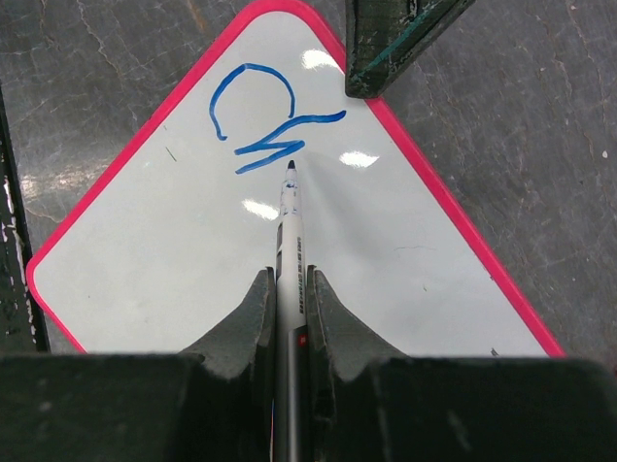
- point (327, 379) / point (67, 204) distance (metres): 0.331
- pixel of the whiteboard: (180, 249)
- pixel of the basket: not visible
